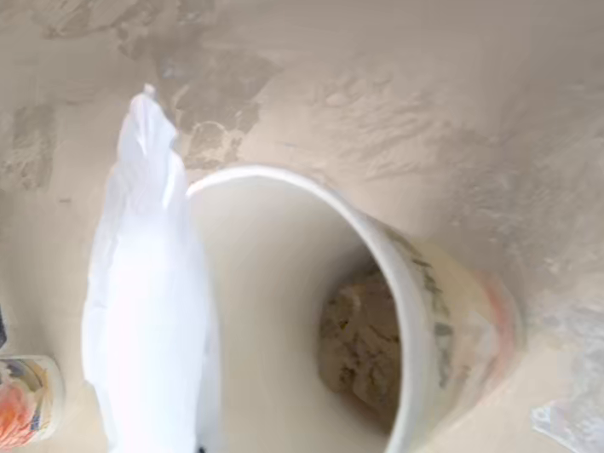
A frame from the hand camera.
Measured from the camera, the closer of the surface at (514, 156) and the surface at (357, 43) is the surface at (514, 156).
As for the surface at (586, 186) and the surface at (255, 127), the farther away is the surface at (255, 127).
The distance from the camera to the surface at (233, 178) is 15.1 cm.
Between the surface at (335, 118) and the surface at (502, 160), the one more in the foreground is the surface at (502, 160).
The surface at (233, 178) and the surface at (514, 156) are 17.9 cm apart.
The surface at (335, 118) and the surface at (357, 43) sit about 4.2 cm from each other.
